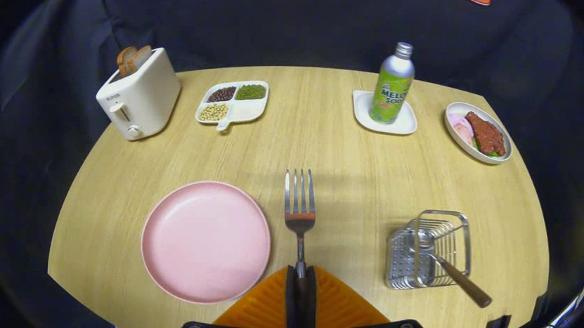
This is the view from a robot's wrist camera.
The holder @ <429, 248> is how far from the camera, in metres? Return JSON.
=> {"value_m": 0.260}
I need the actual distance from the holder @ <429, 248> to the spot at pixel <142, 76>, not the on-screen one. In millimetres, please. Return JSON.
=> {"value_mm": 599}
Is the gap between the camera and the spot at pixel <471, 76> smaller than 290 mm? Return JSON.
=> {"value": false}
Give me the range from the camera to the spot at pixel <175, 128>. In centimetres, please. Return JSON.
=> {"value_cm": 47.0}
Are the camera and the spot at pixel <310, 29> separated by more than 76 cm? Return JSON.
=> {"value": false}
